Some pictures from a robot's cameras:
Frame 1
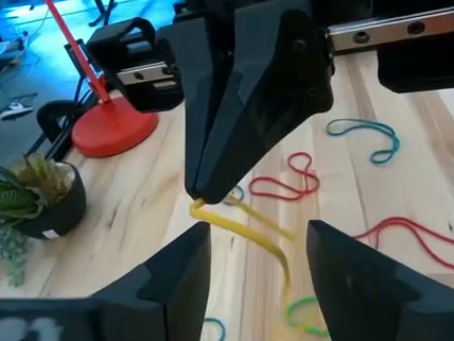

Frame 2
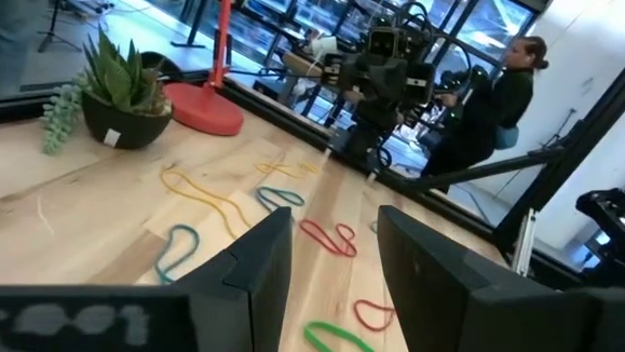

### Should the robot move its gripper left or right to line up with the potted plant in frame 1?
left

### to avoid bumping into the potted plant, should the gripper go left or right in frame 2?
right

